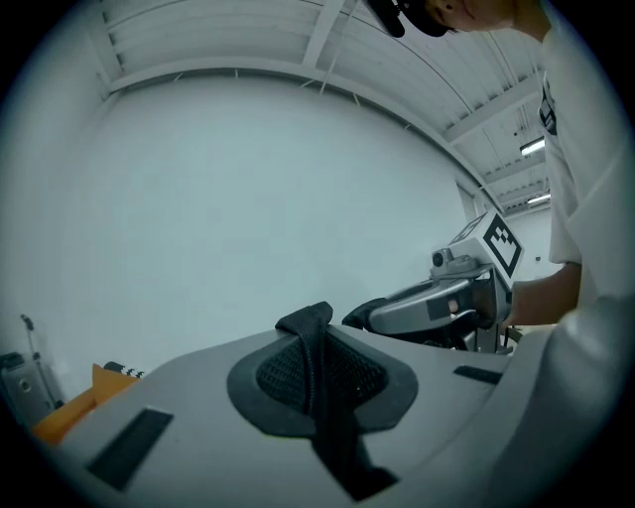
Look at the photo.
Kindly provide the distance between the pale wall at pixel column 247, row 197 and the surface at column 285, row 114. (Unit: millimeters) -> Around 791 mm
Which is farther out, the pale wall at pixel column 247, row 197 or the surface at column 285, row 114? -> The surface at column 285, row 114
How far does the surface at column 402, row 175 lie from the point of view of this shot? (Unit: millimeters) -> Around 1203 mm
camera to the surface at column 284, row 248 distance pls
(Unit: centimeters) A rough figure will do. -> Around 76 cm
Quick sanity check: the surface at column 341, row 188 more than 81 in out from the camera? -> No
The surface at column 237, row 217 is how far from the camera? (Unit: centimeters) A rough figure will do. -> Around 71 cm
